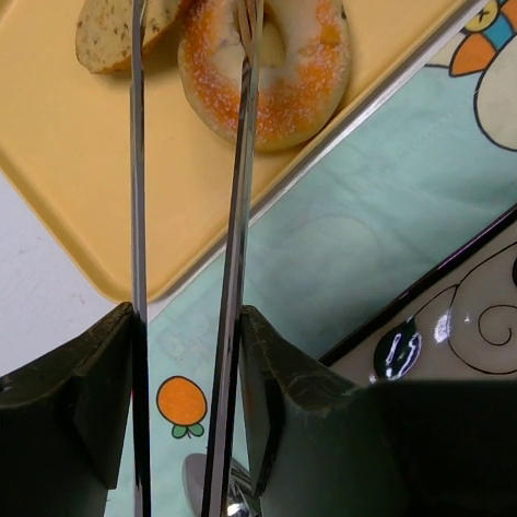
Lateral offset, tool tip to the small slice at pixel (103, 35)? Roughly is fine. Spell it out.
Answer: five centimetres to the left
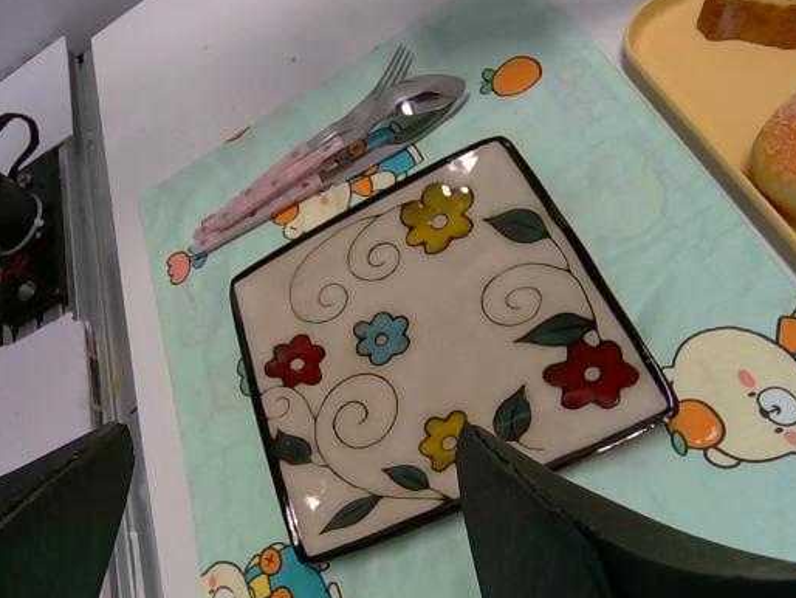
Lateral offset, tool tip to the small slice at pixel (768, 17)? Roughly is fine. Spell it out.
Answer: twenty-six centimetres to the right
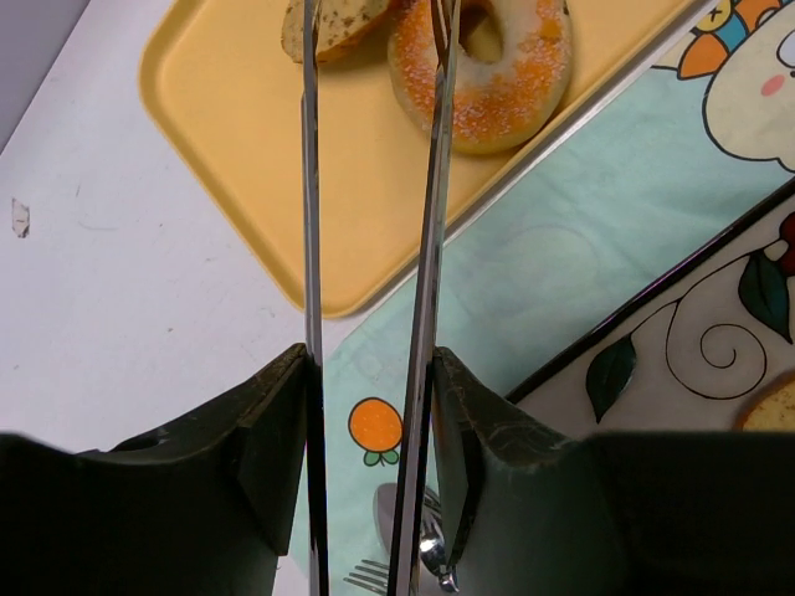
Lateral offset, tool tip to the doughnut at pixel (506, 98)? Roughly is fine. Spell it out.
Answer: six centimetres to the right
